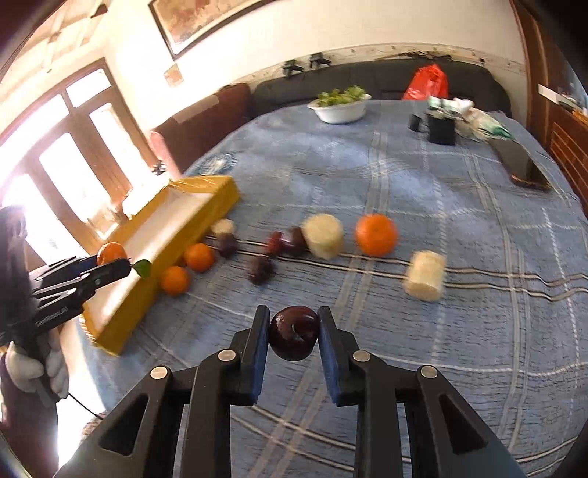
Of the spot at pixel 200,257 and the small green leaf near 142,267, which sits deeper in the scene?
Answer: Probably the spot at pixel 200,257.
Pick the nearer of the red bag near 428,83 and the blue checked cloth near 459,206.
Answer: The blue checked cloth.
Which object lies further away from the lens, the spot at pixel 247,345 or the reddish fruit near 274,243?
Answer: The more distant is the reddish fruit near 274,243.
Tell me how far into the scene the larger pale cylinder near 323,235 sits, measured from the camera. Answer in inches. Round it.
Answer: 8 inches from the camera.
